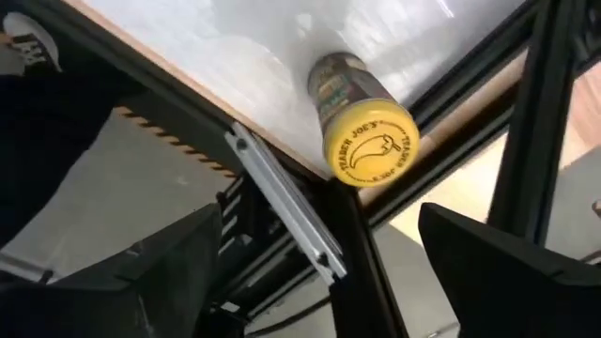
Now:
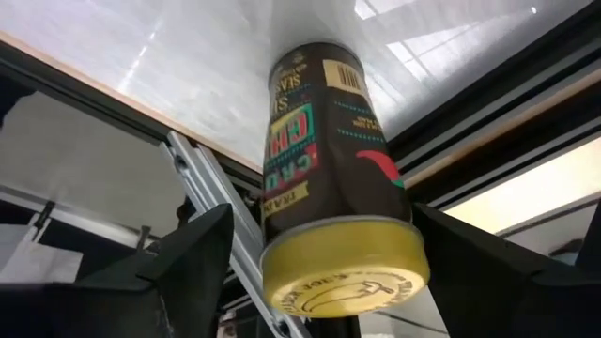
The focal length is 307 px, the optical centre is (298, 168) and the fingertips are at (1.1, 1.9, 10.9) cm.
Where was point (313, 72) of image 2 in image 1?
[340, 63]
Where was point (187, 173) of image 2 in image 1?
[246, 152]
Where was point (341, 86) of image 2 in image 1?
[357, 67]
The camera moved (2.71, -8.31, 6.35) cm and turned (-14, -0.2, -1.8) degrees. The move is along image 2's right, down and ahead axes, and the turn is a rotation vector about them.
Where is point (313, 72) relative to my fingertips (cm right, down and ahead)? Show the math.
Match in image 1: (340, 63)
Lens distortion: small
With the camera's turn undone = (340, 63) rotated by (14, 0.2, 1.8) degrees = (351, -29)
Disparity in y = -29 − 72 = -101 px
Pixels from centre = -29 − 168 = -197 px
Depth = (focal length × move down − pixels from centre × move ahead) / disparity = (307 × (-8.31) − (-197) × 6.35) / (-101) = (-2551.17 − (-1250.95)) / (-101) = -1300.22 / (-101) = 12.9 cm
Right of the camera = (x − centre x) × depth / focal length = (313 − 298) × 12.9 / 307 = 0.6 cm
Down from the camera = (y − centre y) × depth / focal length = (72 − 168) × 12.9 / 307 = -4.0 cm
Offset = (right, down, depth) − fingertips = (0.6, -4.0, 12.9) − (1.1, 1.9, 10.9) = (-0.5, -5.9, 2.0) cm
Between the fingers? no
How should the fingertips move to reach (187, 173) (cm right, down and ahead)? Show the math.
Match in image 1: (246, 152)
Lens distortion: small
With the camera's turn undone = (246, 152) rotated by (14, 0.2, 1.8) degrees = (247, 73)
Disparity in y = 73 − 173 = -100 px
Pixels from centre = 73 − 168 = -95 px
Depth = (focal length × move down − pixels from centre × move ahead) / disparity = (307 × (-8.31) − (-95) × 6.35) / (-100) = (-2551.17 − (-603.25)) / (-100) = -1947.92 / (-100) = 19.5 cm
Right of the camera = (x − centre x) × depth / focal length = (187 − 298) × 19.5 / 307 = -7.1 cm
Down from the camera = (y − centre y) × depth / focal length = (173 − 168) × 19.5 / 307 = 0.3 cm
Offset = (right, down, depth) − fingertips = (-7.1, 0.3, 19.5) − (1.1, 1.9, 10.9) = (-8.2, -1.6, 8.6) cm
Between the fingers? no
